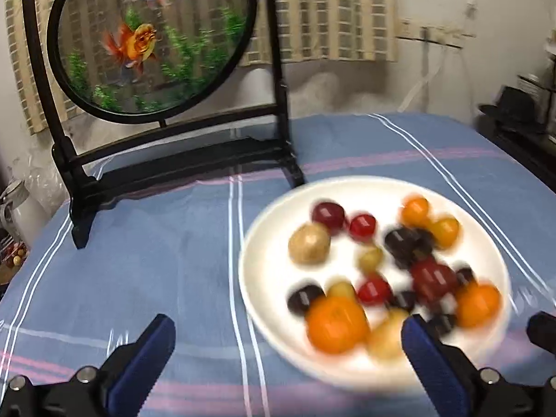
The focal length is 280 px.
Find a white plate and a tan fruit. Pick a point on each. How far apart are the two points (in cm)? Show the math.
White plate: pixel (262, 224), depth ≈ 28.5 cm
Tan fruit: pixel (309, 244), depth ≈ 25.7 cm
Difference in the image plane ≈ 4.9 cm
Depth difference = 28.5 - 25.7 = 2.8 cm
Straight-line distance = √(difference in the image plane² + depth difference²) = √(4.9² + 2.8²) = 5.6 cm
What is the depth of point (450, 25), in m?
0.777
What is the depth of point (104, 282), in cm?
28.0
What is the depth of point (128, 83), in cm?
29.7
